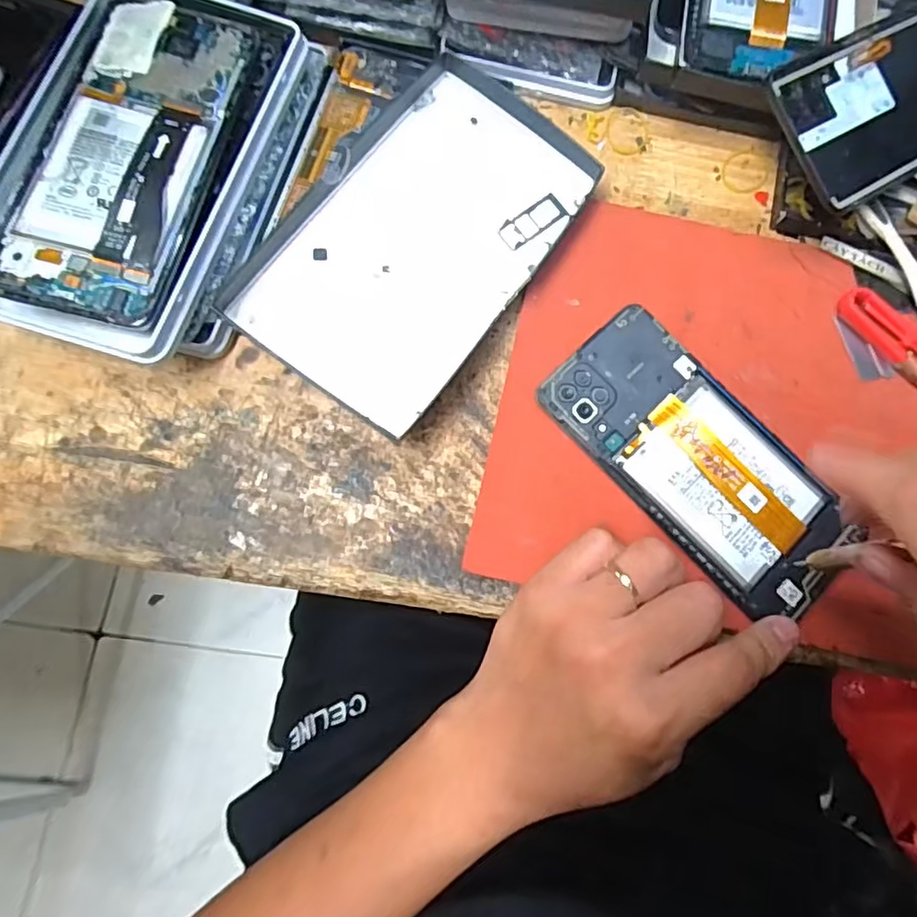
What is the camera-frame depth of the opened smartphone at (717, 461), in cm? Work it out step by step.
Edges: (578, 347), (821, 594)
Actual span across the view ≈ 16.6 cm
Span in the image = sqrt((821 - 578)^2 + (594 - 347)^2) = 346 px
Focal length ≈ 610 px
Depth = focal length * actual span / span in the image = 610 * 16.6 / 346 = 29.3 cm
